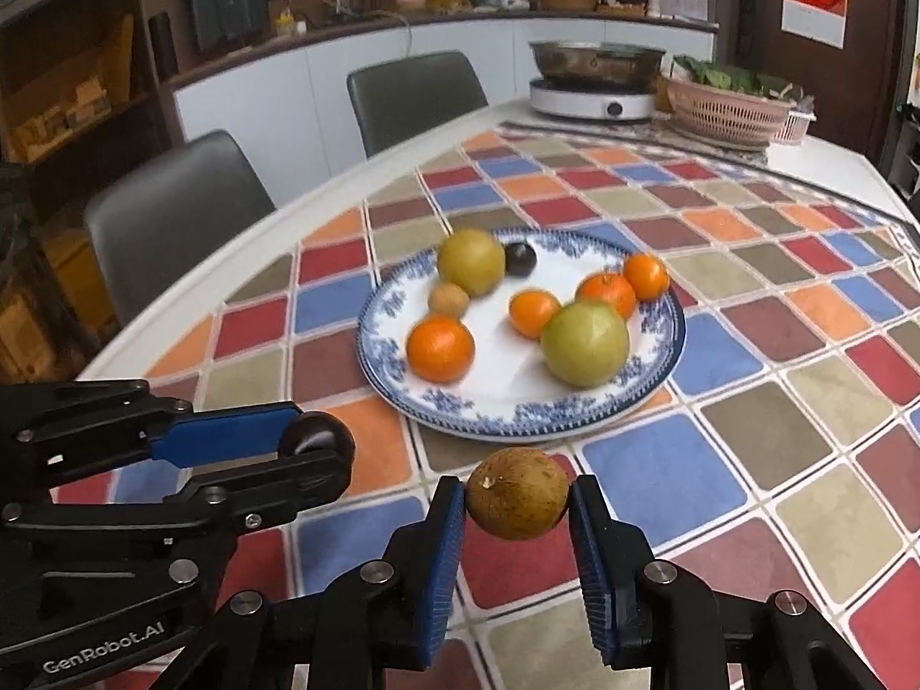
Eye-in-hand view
Query: Which wording, farther from or closer to, turns 'the small golden-brown fruit near column 516, row 495 is ___ the lens than the orange near column 439, row 346' into a correct statement?
Result: closer to
Query: Is the pink basket near column 708, row 111 lost if only the left half of the frame is kept?
Result: yes
